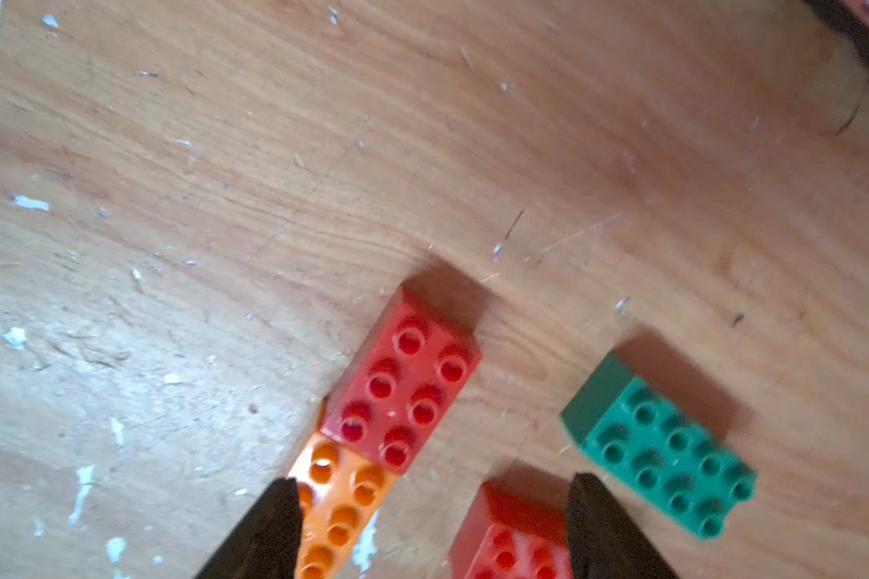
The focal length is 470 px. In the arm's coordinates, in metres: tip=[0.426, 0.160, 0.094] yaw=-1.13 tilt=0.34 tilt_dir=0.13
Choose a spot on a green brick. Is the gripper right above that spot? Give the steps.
Green brick: pixel (635, 433)
Where the gripper would land: (420, 376)
Error right in the picture ≈ 0.074 m
Error up in the picture ≈ -0.023 m
Picture right, in the arm's axes = (cos(yaw), sin(yaw)) = (cos(-1.13), sin(-1.13)) = (0.427, -0.904)
Picture up, in the arm's axes = (-sin(yaw), cos(yaw)) = (0.904, 0.427)
Move = error right × picture right + error up × picture up = 0.074 × (0.427, -0.904) + (-0.023) × (0.904, 0.427) = (0.011, -0.077) m
New position = tip + move = (0.426, 0.160) + (0.011, -0.077) = (0.437, 0.083) m
Distance to move = √(0.011² + (-0.077)²) = 0.078 m
Lined up (within 0.02 m)? 0.078 ≥ 0.02, so no
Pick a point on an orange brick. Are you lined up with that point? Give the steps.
Orange brick: pixel (344, 485)
Where the gripper would land: (420, 376)
Error right in the picture ≈ -0.026 m
Error up in the picture ≈ -0.035 m
Picture right, in the arm's axes = (cos(yaw), sin(yaw)) = (cos(-1.13), sin(-1.13)) = (0.427, -0.904)
Picture up, in the arm's axes = (-sin(yaw), cos(yaw)) = (0.904, 0.427)
Move = error right × picture right + error up × picture up = -0.026 × (0.427, -0.904) + (-0.035) × (0.904, 0.427) = (-0.043, 0.009) m
New position = tip + move = (0.426, 0.160) + (-0.043, 0.009) = (0.383, 0.169) m
Distance to move = √((-0.043)² + 0.009²) = 0.044 m
Lined up (within 0.02 m)? 0.044 ≥ 0.02, so no
